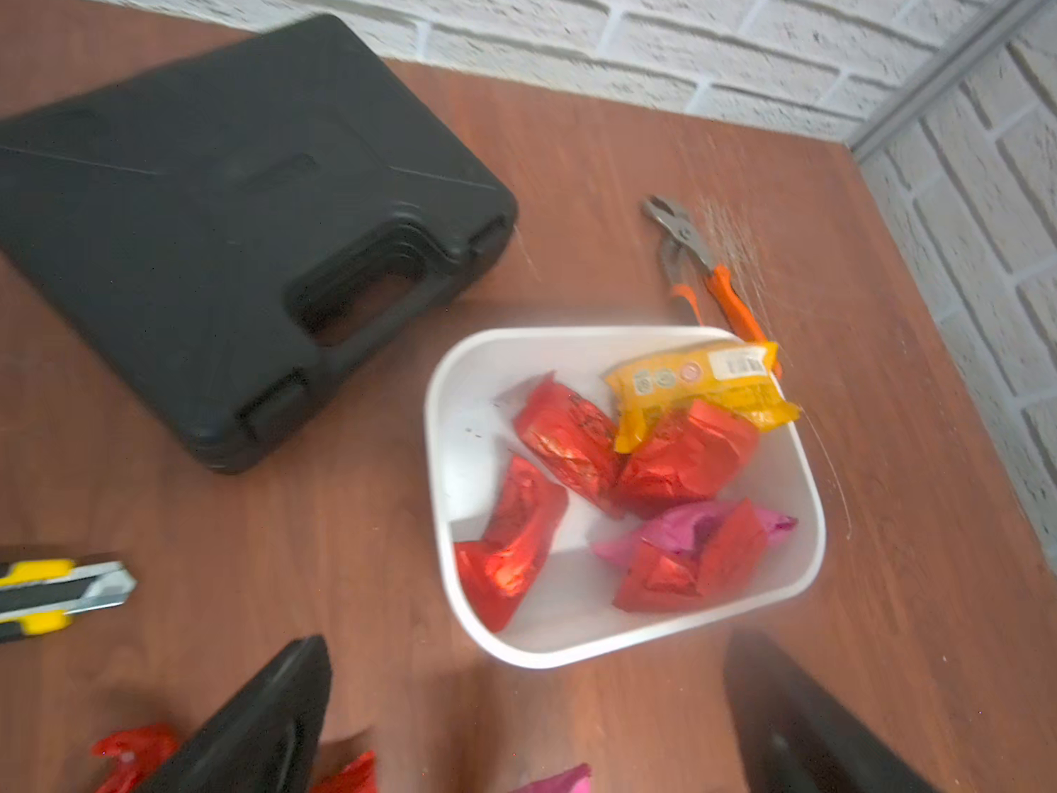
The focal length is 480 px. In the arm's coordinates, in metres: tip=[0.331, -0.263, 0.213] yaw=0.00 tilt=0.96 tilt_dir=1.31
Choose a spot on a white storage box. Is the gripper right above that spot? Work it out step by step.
White storage box: at (482, 375)
Going straight down, the gripper lands at: (412, 632)
Error right in the picture: about 0.024 m
Error up in the picture: about 0.133 m
Picture right, in the arm's axes = (cos(yaw), sin(yaw)) = (cos(0.00), sin(0.00)) = (1.000, 0.000)
Picture up, in the arm's axes = (-sin(yaw), cos(yaw)) = (0.000, 1.000)
Move = error right * picture right + error up * picture up = 0.024 * (1.000, 0.000) + 0.133 * (0.000, 1.000) = (0.024, 0.133) m
New position = tip + move = (0.331, -0.263) + (0.024, 0.133) = (0.355, -0.130) m
Length of the move = sqrt(0.024^2 + 0.133^2) = 0.135 m
Lined up (within 0.02 m)? 0.135 >= 0.02, so no
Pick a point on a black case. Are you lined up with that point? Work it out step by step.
Black case: at (203, 200)
Going straight down, the gripper lands at: (412, 632)
Error right in the picture: about -0.134 m
Error up in the picture: about 0.191 m
Picture right, in the arm's axes = (cos(yaw), sin(yaw)) = (cos(0.00), sin(0.00)) = (1.000, 0.000)
Picture up, in the arm's axes = (-sin(yaw), cos(yaw)) = (0.000, 1.000)
Move = error right * picture right + error up * picture up = -0.134 * (1.000, 0.000) + 0.191 * (0.000, 1.000) = (-0.134, 0.191) m
New position = tip + move = (0.331, -0.263) + (-0.134, 0.191) = (0.197, -0.072) m
Length of the move = sqrt((-0.134)^2 + 0.191^2) = 0.233 m
Lined up (within 0.02 m)? 0.233 >= 0.02, so no
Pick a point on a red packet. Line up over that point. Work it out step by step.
Red packet: at (501, 560)
Going straight down, the gripper lands at: (412, 632)
Error right in the picture: about 0.039 m
Error up in the picture: about 0.032 m
Picture right, in the arm's axes = (cos(yaw), sin(yaw)) = (cos(0.00), sin(0.00)) = (1.000, 0.000)
Picture up, in the arm's axes = (-sin(yaw), cos(yaw)) = (0.000, 1.000)
Move = error right * picture right + error up * picture up = 0.039 * (1.000, 0.000) + 0.032 * (0.000, 1.000) = (0.039, 0.032) m
New position = tip + move = (0.331, -0.263) + (0.039, 0.032) = (0.370, -0.231) m
Length of the move = sqrt(0.039^2 + 0.032^2) = 0.050 m
Lined up before moving (within 0.02 m)? 0.050 >= 0.02, so no
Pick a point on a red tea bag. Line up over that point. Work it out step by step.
Red tea bag: at (699, 446)
Going straight down, the gripper lands at: (412, 632)
Error right in the picture: about 0.157 m
Error up in the picture: about 0.095 m
Picture right, in the arm's axes = (cos(yaw), sin(yaw)) = (cos(0.00), sin(0.00)) = (1.000, 0.000)
Picture up, in the arm's axes = (-sin(yaw), cos(yaw)) = (0.000, 1.000)
Move = error right * picture right + error up * picture up = 0.157 * (1.000, 0.000) + 0.095 * (0.000, 1.000) = (0.157, 0.095) m
New position = tip + move = (0.331, -0.263) + (0.157, 0.095) = (0.488, -0.168) m
Length of the move = sqrt(0.157^2 + 0.095^2) = 0.184 m
Lined up before moving (within 0.02 m)? 0.184 >= 0.02, so no
